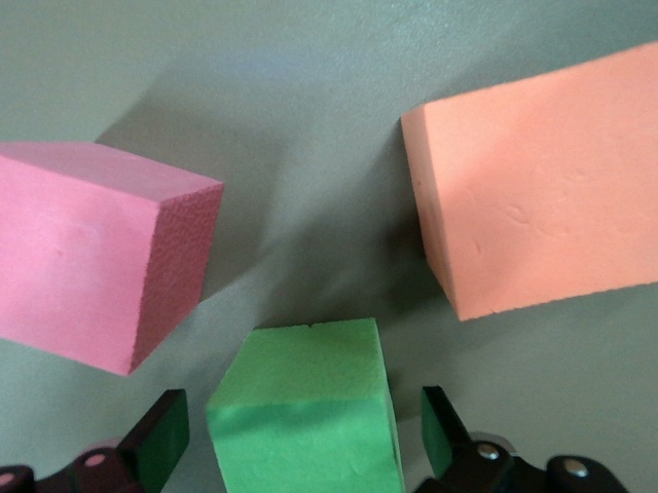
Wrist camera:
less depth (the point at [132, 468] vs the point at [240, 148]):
The point at [132, 468].
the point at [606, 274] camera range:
109 millimeters.
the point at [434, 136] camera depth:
102 millimeters.
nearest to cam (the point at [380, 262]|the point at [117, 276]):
The point at [117, 276].
